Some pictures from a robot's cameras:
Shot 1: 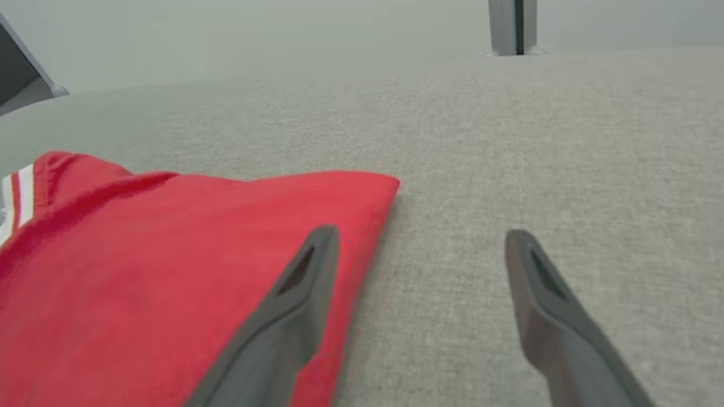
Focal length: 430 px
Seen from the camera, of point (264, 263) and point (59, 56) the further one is point (59, 56).
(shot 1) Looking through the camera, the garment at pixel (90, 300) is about 16.5cm away.
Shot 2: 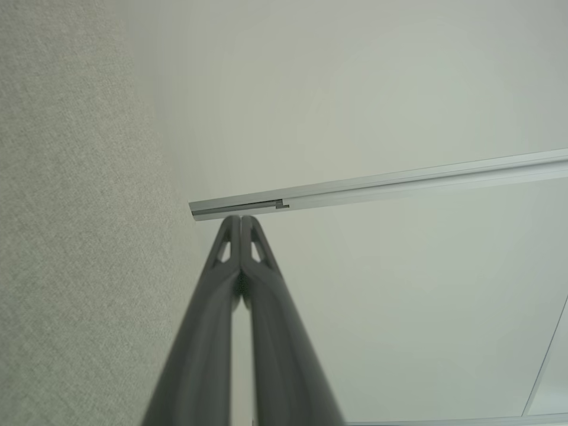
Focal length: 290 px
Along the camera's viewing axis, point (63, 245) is 17.1cm out.
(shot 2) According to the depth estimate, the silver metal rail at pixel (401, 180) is 73.6cm from the camera.
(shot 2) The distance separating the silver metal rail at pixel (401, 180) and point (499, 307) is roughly 52.6cm.
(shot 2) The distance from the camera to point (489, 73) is 62.1cm.
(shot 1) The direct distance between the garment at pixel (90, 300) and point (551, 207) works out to 18.5cm.
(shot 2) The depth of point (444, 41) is 59.1cm.
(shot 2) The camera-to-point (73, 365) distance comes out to 16.8cm.
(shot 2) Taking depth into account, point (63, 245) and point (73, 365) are 7.7cm apart.
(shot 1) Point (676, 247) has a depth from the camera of 14.8cm.
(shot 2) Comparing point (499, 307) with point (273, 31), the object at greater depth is point (499, 307).
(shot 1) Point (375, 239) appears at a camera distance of 18.0cm.
